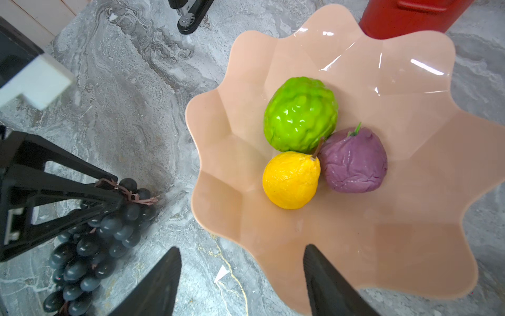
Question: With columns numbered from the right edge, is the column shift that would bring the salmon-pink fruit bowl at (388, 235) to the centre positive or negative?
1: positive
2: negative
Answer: 1: positive

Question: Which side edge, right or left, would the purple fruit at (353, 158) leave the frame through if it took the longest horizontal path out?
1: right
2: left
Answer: 2: left

